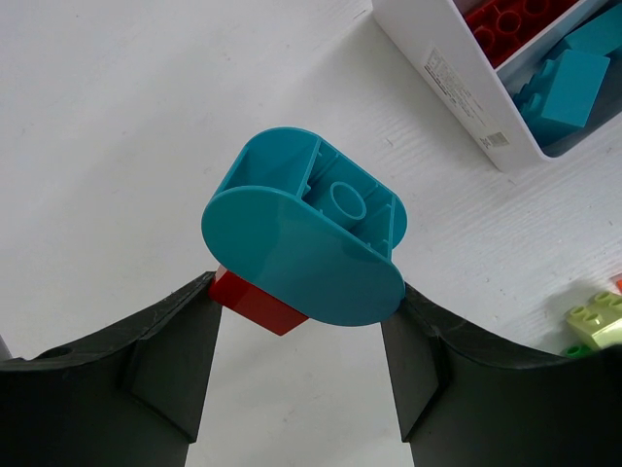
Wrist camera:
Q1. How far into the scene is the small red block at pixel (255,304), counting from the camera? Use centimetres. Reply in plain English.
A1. The small red block at pixel (255,304) is at a depth of 12.8 centimetres.

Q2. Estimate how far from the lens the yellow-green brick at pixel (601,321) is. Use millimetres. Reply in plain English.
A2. Along the camera's viewing axis, the yellow-green brick at pixel (601,321) is 208 millimetres out.

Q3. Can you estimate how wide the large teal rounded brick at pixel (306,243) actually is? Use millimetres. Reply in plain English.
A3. The large teal rounded brick at pixel (306,243) is approximately 58 millimetres in width.

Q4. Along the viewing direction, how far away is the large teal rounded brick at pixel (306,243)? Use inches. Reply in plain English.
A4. The large teal rounded brick at pixel (306,243) lies at roughly 4.0 inches from the camera.

